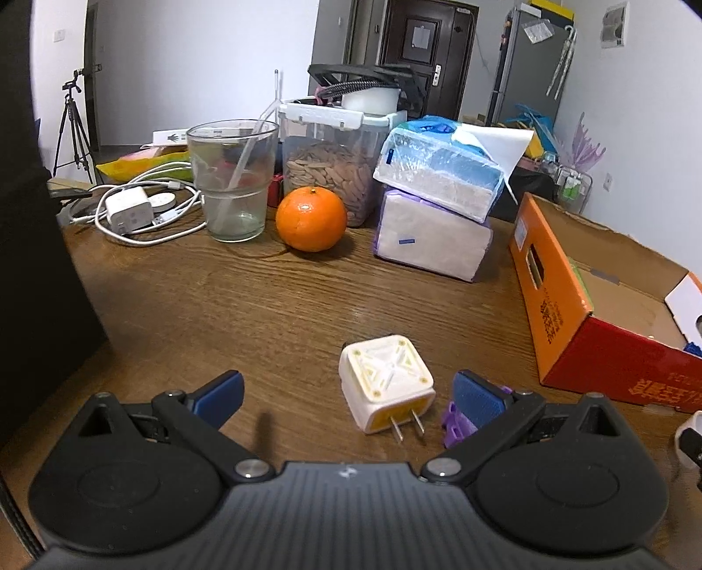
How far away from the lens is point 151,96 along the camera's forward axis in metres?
2.373

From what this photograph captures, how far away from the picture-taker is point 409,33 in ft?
10.657

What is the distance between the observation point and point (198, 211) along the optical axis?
0.344m

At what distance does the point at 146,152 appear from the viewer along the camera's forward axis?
1.259 ft

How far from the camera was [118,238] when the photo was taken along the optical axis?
0.273 meters

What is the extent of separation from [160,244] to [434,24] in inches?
180.89

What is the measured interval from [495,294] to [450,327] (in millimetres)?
76

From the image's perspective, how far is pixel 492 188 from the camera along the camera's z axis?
0.237 meters

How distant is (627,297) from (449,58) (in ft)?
14.386

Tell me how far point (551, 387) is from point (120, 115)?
4122 mm

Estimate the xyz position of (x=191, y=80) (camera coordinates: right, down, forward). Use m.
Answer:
(-1.401, -1.879, 2.222)

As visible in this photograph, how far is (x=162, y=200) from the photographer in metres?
0.346

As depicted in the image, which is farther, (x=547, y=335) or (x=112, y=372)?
(x=547, y=335)

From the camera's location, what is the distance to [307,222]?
10.80 inches

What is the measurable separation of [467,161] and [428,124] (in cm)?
6.2

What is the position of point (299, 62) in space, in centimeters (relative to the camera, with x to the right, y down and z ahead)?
(-37.4, -172.6, 200.6)

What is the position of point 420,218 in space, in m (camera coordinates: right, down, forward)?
(0.061, -0.063, 0.271)

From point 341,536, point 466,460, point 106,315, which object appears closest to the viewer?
point 341,536

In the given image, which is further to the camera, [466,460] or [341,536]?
[466,460]

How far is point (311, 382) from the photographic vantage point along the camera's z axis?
196 millimetres

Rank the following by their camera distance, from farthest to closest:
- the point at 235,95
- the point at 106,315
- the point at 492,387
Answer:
the point at 235,95 > the point at 106,315 > the point at 492,387

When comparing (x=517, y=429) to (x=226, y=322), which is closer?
(x=517, y=429)

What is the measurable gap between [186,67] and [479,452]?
3272 millimetres
